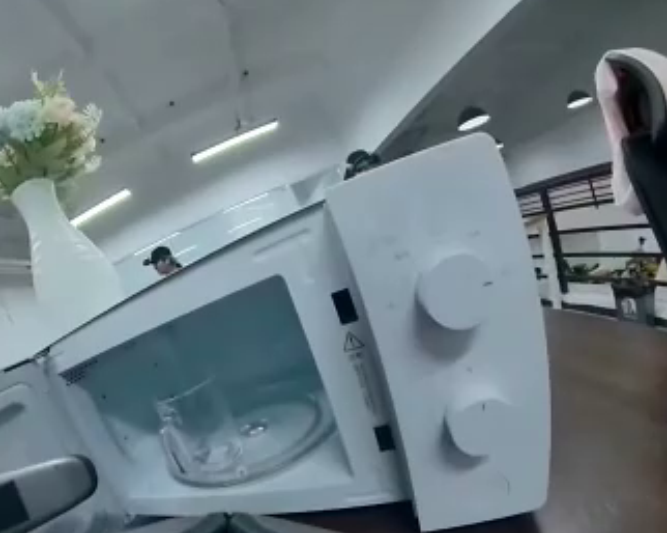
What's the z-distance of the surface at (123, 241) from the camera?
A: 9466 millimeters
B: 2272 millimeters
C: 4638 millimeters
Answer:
C
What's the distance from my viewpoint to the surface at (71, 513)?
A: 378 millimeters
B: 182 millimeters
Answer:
B
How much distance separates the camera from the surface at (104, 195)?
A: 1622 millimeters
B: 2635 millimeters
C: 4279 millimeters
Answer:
C
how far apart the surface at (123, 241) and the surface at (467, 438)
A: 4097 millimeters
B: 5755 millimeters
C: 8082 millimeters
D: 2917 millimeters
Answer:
B
